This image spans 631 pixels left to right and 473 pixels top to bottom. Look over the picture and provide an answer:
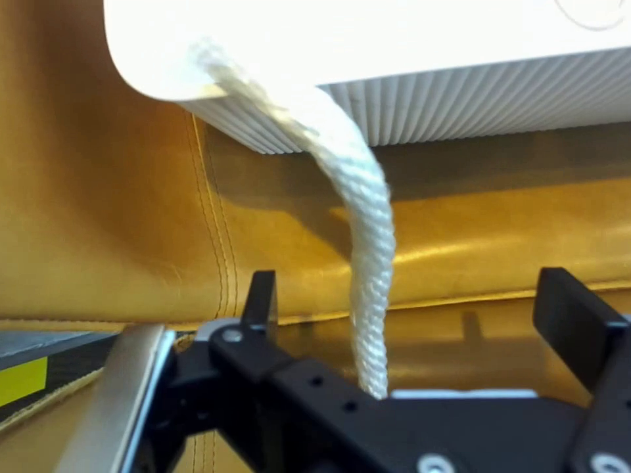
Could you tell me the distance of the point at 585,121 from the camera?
0.282 meters

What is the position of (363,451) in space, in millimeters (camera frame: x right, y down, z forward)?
(7, 33, 74)

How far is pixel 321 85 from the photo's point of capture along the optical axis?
0.176 metres

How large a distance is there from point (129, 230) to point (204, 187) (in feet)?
0.250

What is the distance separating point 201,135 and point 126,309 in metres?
0.137

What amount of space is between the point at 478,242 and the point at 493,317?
4.9 centimetres

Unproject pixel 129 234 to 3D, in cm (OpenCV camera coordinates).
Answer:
(-8.6, -0.1, 22.5)

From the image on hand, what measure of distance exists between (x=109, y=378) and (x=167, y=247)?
0.152 meters

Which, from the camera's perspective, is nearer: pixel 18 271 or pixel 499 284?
pixel 18 271

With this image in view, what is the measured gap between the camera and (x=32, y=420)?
0.195 m

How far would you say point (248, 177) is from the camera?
31.5cm

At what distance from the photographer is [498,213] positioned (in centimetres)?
30.7

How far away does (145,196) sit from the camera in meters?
0.247

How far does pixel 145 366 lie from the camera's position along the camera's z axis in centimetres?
10.5

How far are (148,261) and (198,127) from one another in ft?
0.379

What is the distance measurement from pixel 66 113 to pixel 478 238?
0.239 m

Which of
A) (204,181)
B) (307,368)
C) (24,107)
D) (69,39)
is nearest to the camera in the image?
(307,368)

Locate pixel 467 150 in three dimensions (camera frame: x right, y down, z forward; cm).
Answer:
(9.8, -5.6, 31.2)

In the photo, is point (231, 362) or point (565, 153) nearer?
point (231, 362)

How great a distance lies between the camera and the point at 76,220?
0.194m

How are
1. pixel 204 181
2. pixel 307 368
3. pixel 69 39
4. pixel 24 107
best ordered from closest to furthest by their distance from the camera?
pixel 307 368
pixel 24 107
pixel 69 39
pixel 204 181

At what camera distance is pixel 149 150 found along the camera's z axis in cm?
26.2

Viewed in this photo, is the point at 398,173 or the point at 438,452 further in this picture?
the point at 398,173
